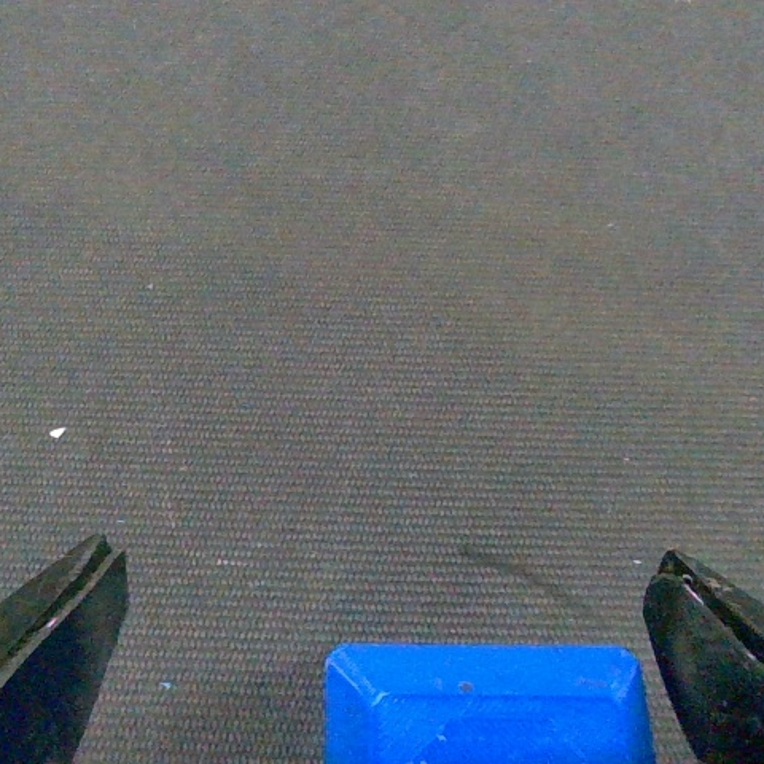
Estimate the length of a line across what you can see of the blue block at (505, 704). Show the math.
True size ~ 4.5 cm
Edges: (327, 704), (645, 704)
Size in pixels = 645 - 327 = 318 px
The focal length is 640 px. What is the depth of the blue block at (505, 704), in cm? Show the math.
Depth = focal length * true size / size in pixels = 640 * 4.5 / 318 = 9.1 cm
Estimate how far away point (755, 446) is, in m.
0.17
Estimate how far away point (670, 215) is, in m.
0.21
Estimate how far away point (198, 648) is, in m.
0.15
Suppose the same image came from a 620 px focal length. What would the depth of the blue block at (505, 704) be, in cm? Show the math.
Depth = focal length * true size / size in pixels = 620 * 4.5 / 318 = 8.8 cm
